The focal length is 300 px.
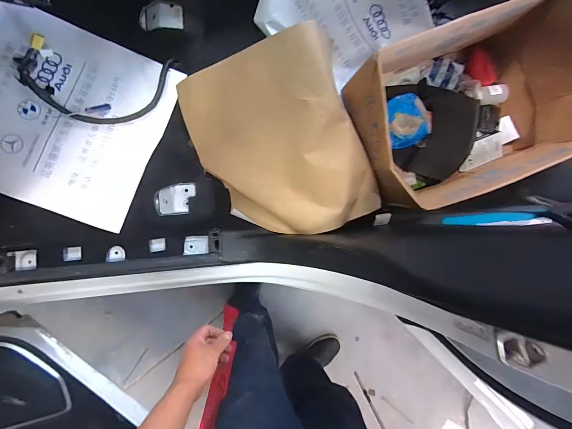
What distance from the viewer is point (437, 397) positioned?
54.08 inches

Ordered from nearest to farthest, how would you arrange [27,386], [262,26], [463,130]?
[27,386]
[262,26]
[463,130]

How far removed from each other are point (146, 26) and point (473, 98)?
33.35 inches

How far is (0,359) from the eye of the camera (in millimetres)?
589

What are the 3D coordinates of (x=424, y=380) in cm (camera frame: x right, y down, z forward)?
(61.7, 73.5, 135.8)

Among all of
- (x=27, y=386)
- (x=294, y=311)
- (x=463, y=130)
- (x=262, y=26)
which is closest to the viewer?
(x=27, y=386)

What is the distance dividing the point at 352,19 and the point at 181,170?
1.972 feet

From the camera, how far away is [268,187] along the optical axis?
69.9cm

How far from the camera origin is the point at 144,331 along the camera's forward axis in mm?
1192

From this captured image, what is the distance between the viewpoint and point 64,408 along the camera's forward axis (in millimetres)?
610

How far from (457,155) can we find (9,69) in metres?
1.141

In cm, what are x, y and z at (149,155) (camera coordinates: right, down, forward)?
(-32.9, -14.6, 74.7)

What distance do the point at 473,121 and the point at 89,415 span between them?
1.108 metres

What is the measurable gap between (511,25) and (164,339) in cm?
147.0

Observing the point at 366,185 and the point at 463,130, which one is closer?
the point at 366,185

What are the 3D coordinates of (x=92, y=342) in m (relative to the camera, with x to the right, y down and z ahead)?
(-0.683, 0.451, 1.136)

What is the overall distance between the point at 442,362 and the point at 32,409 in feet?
2.676

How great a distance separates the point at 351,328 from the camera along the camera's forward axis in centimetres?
132.8

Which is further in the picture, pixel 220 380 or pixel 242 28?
pixel 242 28

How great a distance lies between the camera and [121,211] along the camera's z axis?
0.750 m

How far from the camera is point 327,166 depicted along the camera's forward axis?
0.642 metres

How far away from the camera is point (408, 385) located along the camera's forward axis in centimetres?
135.0

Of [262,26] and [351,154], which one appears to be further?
[262,26]
